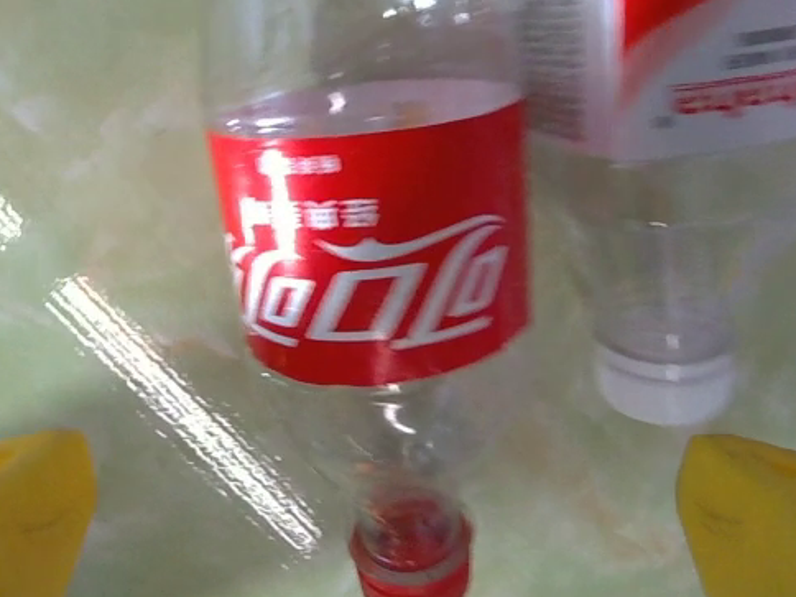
From the end effector fingertips to the white-and-red-labelled bottle near 706,12 it is 8.6 cm.
To center the red-labelled bottle near 369,242 on the tool axis, the gripper moves 0.3 cm to the left and 1.8 cm up.
Counting only the direction the gripper points, the red-labelled bottle near 369,242 is ahead of the jaw tips by 2.3 cm.
